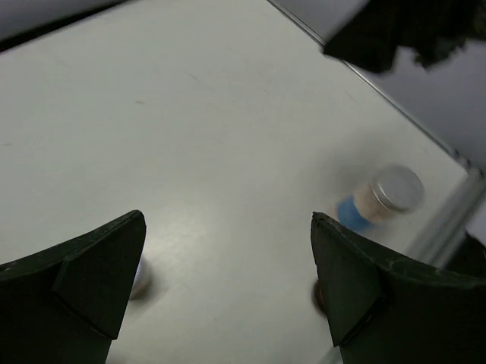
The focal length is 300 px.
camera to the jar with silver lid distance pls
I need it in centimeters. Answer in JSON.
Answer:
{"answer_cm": 34.3}
